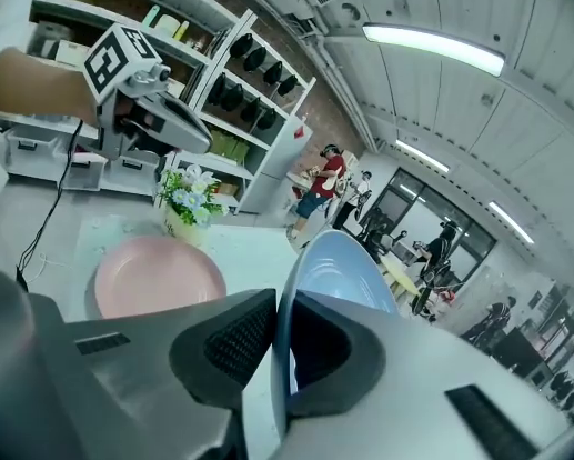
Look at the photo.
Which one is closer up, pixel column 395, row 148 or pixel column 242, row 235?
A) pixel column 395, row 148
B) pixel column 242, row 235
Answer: B)
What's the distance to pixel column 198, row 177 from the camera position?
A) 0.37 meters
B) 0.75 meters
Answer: A)
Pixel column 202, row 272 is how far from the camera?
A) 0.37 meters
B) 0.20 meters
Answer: A)
